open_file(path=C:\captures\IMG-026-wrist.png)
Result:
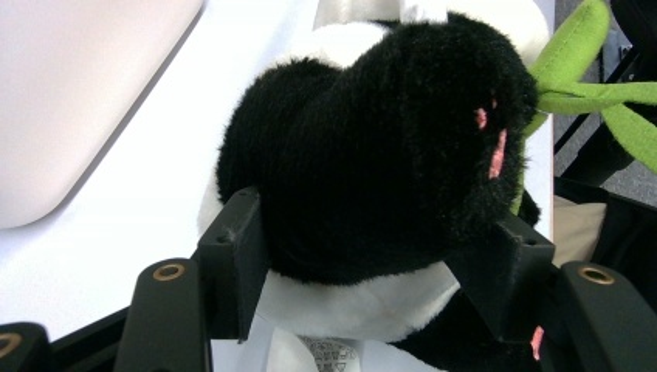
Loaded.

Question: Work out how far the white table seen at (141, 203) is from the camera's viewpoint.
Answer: 22.3 cm or so.

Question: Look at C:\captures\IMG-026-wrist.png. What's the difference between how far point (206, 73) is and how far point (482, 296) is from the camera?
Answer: Estimated 18.7 cm.

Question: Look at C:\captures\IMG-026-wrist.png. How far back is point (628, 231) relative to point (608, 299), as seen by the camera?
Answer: Around 28.2 cm deeper.

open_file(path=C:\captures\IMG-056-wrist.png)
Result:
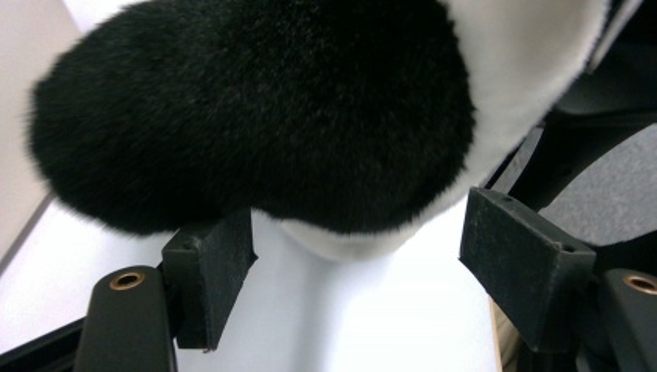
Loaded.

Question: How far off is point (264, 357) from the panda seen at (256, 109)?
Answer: About 16.0 cm, straight-line.

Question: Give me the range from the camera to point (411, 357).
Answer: 20.5 cm.

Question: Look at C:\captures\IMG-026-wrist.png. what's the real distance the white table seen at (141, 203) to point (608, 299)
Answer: They're about 23.9 cm apart.

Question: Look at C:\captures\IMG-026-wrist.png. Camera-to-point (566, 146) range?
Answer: It's 105.1 cm away.

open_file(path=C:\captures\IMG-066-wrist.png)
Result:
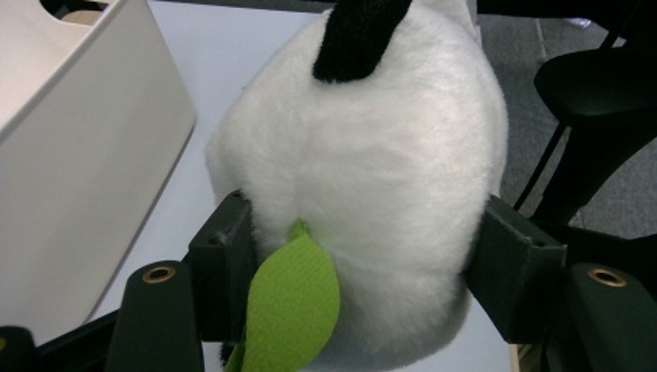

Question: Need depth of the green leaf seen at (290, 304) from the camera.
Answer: Approximately 7.5 cm.

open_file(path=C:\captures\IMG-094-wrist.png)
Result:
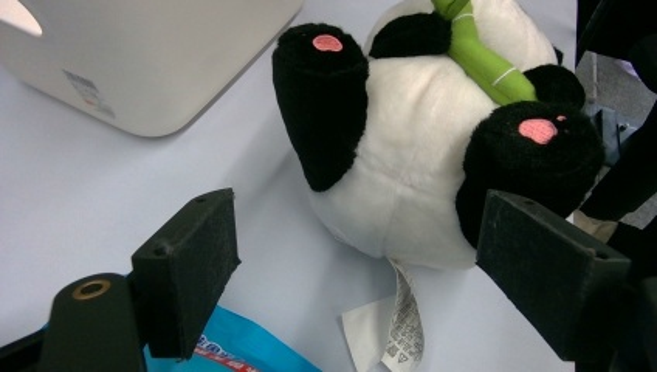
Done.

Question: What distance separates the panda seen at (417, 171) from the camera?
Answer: 16.0 cm, roughly.

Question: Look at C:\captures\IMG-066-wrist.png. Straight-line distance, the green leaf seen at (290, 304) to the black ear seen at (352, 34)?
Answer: Close to 6.2 cm.

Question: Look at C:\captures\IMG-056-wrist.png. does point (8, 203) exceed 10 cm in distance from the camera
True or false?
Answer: true

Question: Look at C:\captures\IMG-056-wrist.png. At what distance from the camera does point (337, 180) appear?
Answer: Roughly 9.9 cm from the viewpoint.

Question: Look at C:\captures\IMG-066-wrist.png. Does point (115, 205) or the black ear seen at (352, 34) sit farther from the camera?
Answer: I'd go with point (115, 205).

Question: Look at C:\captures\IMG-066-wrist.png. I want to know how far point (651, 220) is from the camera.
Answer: I'd say 104.2 cm.

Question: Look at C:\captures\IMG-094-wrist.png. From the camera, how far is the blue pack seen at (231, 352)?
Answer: It's 15.9 cm away.

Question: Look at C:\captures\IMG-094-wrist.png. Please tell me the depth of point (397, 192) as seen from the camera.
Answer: Close to 16.6 cm.

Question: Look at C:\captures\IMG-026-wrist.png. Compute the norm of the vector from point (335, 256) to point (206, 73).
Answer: About 22.9 cm apart.

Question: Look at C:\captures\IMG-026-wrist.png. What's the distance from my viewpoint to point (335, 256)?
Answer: 9.3 cm or so.

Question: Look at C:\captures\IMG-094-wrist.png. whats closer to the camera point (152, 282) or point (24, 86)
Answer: It looks like point (152, 282) is nearer.

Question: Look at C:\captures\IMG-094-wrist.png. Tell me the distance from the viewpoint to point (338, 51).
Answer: Close to 15.4 cm.

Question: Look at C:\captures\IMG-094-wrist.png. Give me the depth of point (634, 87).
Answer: I'd estimate 150.5 cm.

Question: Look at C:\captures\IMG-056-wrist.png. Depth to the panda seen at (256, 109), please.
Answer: About 9.2 cm.

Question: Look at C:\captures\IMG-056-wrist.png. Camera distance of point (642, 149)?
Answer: The depth is 128.2 cm.

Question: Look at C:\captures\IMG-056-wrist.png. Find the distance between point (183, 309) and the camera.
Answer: Its depth is about 7.2 cm.

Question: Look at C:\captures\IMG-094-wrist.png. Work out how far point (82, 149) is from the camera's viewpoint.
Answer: It's 25.3 cm away.

